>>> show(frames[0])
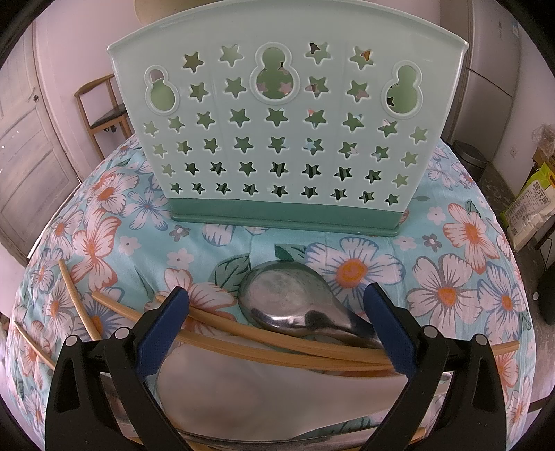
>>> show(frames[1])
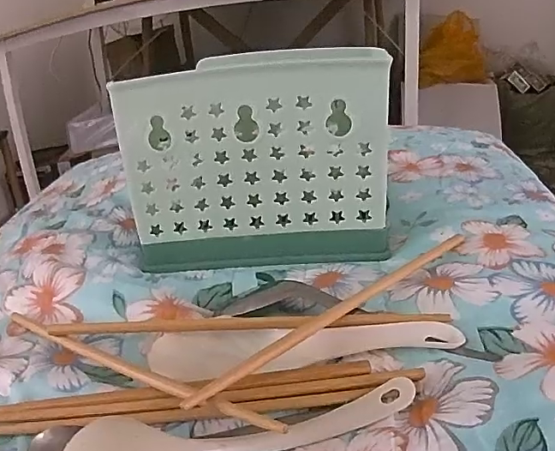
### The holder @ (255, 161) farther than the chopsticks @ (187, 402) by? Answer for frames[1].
130 mm.

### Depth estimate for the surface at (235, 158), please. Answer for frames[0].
114 mm.

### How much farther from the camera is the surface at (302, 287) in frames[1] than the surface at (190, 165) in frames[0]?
187 mm.

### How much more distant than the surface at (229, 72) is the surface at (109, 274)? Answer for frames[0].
44 mm.

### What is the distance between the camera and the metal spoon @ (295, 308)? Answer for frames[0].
105 mm.

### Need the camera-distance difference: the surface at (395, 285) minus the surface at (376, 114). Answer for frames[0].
30 mm.

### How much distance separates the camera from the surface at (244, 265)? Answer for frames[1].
381 mm.

